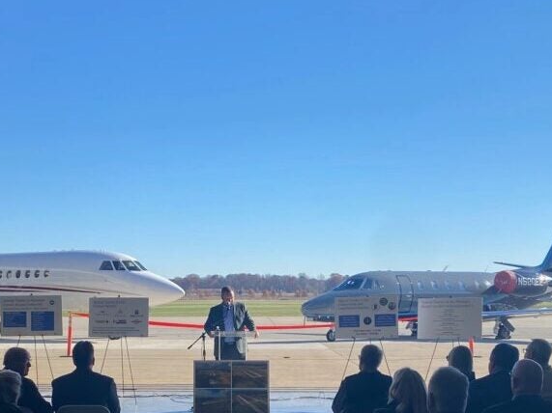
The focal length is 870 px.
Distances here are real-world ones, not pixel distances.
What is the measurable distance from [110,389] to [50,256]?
23120 millimetres

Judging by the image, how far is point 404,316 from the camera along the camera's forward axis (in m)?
26.7

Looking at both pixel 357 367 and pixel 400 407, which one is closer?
pixel 400 407

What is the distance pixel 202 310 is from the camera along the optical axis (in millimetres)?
56848

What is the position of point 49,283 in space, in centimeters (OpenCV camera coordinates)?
(-747, 254, 2814)

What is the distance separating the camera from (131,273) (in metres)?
28.1

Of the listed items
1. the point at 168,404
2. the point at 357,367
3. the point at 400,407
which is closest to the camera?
the point at 400,407

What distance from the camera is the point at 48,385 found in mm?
13399

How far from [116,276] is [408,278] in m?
9.77

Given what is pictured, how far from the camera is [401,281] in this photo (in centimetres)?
2923

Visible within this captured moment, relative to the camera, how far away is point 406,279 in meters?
29.5

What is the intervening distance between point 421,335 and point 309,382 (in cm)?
432

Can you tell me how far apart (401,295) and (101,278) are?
9.83m

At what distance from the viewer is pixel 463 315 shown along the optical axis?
1019 centimetres

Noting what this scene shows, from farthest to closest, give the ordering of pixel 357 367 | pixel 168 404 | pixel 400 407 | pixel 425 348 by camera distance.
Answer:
1. pixel 425 348
2. pixel 357 367
3. pixel 168 404
4. pixel 400 407

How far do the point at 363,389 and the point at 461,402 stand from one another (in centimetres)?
220

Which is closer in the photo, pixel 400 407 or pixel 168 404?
pixel 400 407

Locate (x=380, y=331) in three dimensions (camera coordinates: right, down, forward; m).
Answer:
(1.26, 1.52, 10.60)

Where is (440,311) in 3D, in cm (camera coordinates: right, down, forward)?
(191, 123, 1025)

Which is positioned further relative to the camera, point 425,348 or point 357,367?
point 425,348

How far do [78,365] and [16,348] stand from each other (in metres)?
0.51

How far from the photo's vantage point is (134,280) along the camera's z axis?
27948 mm

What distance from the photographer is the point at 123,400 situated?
11.6 metres
